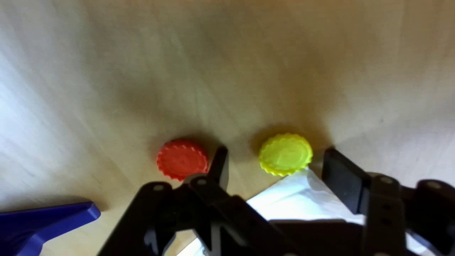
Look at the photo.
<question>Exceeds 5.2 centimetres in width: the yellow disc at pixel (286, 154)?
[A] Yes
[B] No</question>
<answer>B</answer>
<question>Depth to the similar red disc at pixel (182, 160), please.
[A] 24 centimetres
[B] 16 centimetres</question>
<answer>B</answer>
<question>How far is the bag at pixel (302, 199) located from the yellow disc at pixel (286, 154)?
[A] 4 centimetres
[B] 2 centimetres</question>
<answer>A</answer>
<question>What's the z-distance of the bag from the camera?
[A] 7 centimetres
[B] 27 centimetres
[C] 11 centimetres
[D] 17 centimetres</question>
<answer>D</answer>
